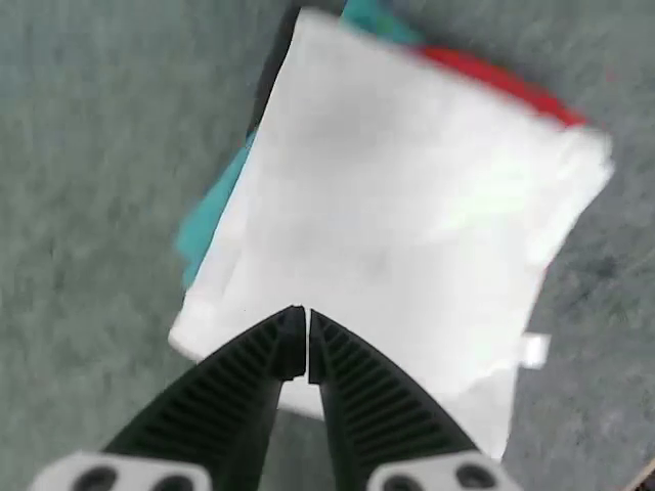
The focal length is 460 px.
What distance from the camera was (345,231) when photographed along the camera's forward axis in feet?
0.665

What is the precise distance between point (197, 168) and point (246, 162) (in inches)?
2.93

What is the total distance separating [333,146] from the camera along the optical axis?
0.204 metres

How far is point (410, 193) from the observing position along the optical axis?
0.198 metres

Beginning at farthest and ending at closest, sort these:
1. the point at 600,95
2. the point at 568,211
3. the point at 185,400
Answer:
1. the point at 600,95
2. the point at 568,211
3. the point at 185,400

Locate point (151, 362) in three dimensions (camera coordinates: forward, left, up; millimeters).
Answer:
(281, 112, -71)

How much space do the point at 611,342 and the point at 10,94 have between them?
1.259 feet

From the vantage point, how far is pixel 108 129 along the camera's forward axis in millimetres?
276

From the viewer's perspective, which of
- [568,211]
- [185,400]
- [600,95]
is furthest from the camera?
[600,95]

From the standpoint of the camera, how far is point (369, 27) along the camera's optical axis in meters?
0.233

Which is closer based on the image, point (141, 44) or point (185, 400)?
point (185, 400)

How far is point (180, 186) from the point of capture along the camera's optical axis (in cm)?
27.5

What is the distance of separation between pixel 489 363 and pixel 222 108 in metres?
0.200

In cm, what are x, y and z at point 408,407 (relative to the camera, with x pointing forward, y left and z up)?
(9.3, -1.4, -3.3)

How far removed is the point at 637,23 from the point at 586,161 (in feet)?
0.440

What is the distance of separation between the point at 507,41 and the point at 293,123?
140mm

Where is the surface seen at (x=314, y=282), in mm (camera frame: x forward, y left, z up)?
(203, 10, -16)

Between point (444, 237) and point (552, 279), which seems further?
point (552, 279)

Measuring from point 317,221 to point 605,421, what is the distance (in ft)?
0.678

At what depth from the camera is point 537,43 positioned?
25.8 centimetres

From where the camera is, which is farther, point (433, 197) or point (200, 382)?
point (433, 197)

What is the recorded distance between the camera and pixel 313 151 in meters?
0.205

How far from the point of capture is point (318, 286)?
7.99 inches
